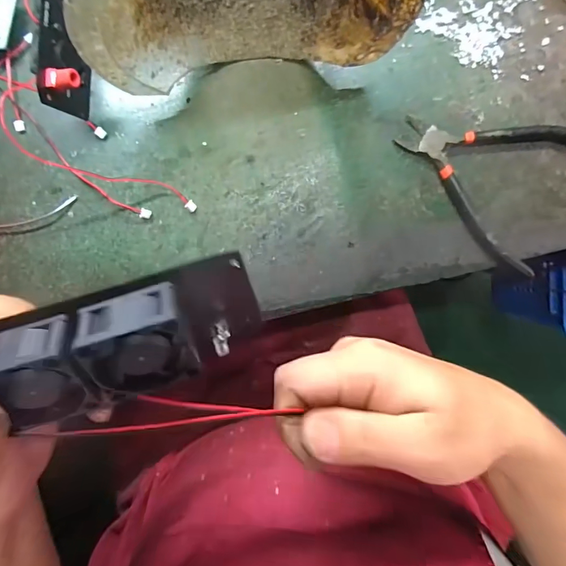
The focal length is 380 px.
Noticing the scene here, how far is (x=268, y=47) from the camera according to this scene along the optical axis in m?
0.302

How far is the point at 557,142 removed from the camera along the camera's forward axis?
31.6cm

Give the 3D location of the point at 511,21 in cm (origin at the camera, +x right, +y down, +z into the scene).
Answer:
(19.4, -22.5, 31.2)

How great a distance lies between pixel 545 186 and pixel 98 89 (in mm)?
394

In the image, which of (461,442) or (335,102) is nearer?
(461,442)

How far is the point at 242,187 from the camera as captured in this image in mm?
315

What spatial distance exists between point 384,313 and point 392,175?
23.6cm

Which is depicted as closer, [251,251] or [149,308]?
[149,308]

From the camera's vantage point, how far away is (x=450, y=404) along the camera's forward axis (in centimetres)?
21.1

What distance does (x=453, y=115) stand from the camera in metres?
0.318

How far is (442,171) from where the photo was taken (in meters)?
0.313

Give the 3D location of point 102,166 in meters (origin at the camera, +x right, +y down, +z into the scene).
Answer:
(-0.163, -0.105, 0.311)

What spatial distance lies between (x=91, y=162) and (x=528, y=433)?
364 mm

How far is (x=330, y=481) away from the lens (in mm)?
327

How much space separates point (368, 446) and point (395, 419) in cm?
1.9

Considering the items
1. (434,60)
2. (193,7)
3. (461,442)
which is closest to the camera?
(461,442)

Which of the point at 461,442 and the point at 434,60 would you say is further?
the point at 434,60

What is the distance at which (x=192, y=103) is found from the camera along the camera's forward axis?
310 millimetres

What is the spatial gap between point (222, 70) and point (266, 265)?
0.585 ft

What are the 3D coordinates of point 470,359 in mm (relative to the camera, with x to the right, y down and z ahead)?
(483, 184, 1097)

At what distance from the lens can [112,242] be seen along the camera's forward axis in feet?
1.027

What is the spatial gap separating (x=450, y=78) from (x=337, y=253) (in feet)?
0.587

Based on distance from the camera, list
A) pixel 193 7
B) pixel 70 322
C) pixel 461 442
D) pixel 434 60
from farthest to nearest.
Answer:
pixel 434 60 → pixel 193 7 → pixel 461 442 → pixel 70 322
